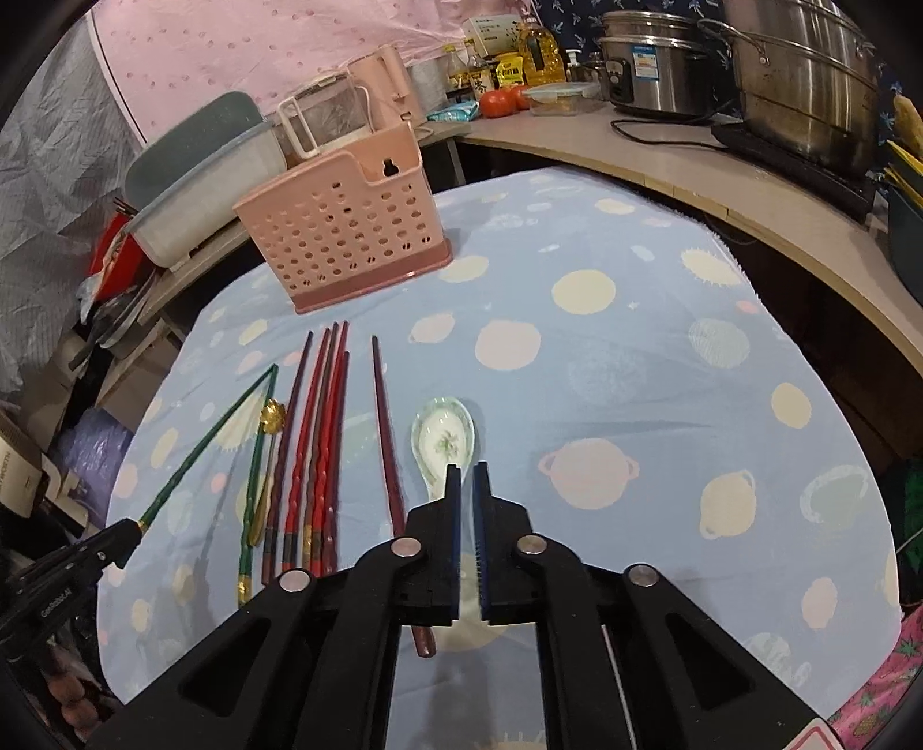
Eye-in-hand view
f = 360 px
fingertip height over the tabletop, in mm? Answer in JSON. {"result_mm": 58}
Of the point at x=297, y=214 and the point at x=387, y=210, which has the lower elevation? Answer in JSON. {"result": "point at x=387, y=210"}
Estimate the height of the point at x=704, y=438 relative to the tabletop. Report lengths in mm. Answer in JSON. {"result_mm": 0}
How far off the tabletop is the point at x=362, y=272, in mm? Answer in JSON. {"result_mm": 22}
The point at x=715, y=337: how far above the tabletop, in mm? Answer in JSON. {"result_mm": 0}
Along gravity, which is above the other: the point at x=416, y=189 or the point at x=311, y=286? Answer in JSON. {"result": "point at x=416, y=189"}
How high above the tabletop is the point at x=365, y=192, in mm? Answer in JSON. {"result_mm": 99}
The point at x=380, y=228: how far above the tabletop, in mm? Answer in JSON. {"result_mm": 58}
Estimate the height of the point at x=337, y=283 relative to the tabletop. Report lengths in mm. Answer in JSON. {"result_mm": 20}
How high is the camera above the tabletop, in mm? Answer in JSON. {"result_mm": 177}
